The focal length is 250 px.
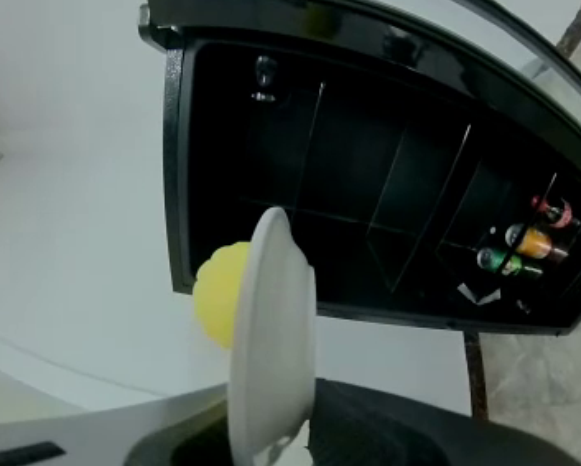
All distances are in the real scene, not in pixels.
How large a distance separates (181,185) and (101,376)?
0.708 meters

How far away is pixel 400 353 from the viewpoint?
0.761 metres

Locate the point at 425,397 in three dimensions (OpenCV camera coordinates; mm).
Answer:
(476, 571, 692)

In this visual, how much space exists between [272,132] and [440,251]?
501mm

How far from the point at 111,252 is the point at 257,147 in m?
0.611

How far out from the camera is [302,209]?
60.1 centimetres

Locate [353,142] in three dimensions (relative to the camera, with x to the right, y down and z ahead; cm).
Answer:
(13.3, -19.8, 52.0)

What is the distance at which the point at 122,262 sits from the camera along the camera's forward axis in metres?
0.730

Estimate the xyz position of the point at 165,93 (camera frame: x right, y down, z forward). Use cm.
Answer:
(-13.8, -15.8, 24.8)

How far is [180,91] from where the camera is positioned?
24.8 centimetres

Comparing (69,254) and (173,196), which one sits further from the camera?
(69,254)

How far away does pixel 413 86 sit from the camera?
0.247 m

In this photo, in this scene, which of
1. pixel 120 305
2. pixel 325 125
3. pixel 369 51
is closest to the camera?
pixel 369 51

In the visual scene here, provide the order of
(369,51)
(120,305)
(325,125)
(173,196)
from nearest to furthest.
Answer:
1. (369,51)
2. (173,196)
3. (325,125)
4. (120,305)

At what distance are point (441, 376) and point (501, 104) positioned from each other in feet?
2.978

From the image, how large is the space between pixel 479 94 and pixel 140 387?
0.960 metres

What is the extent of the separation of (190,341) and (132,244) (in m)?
0.371

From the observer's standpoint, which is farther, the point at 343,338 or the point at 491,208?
the point at 343,338

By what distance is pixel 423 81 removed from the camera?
232 millimetres

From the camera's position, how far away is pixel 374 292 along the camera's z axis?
42.6 cm

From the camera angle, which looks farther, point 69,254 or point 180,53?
point 69,254

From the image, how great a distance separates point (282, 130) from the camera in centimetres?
52.2

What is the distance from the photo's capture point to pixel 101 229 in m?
0.743
